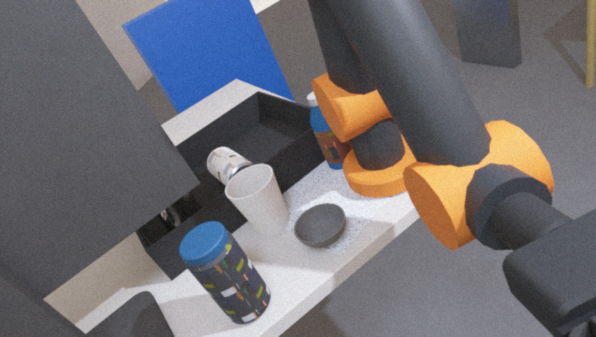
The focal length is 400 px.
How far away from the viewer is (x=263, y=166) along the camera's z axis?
0.648m

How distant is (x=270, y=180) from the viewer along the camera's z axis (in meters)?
0.606

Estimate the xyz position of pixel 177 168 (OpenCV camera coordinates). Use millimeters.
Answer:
(-165, 0, 545)

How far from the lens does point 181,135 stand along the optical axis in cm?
114.8

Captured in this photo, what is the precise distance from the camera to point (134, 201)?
52.5cm

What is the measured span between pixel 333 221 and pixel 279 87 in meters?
1.594

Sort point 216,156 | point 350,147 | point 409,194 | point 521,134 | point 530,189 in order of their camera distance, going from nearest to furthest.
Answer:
1. point 530,189
2. point 521,134
3. point 409,194
4. point 350,147
5. point 216,156

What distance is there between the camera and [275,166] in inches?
27.86

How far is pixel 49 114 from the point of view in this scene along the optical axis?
44.4cm

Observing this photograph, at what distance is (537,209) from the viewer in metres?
0.335

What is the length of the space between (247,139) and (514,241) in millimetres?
702

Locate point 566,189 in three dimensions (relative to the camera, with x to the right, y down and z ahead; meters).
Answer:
(0.859, 0.069, 1.274)

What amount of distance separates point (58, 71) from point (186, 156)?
492 mm

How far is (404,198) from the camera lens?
1.995 ft

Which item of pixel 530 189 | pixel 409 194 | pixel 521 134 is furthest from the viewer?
pixel 409 194

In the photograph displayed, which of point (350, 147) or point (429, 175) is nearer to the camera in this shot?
point (429, 175)

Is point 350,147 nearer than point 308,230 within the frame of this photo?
No

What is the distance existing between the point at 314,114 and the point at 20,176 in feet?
1.379

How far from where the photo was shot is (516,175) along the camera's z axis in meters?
0.365

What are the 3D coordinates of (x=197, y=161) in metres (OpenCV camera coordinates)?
(-0.237, -0.017, 0.941)

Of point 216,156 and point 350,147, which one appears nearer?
point 350,147

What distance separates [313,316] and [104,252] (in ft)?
2.888

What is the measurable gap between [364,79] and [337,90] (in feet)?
0.133
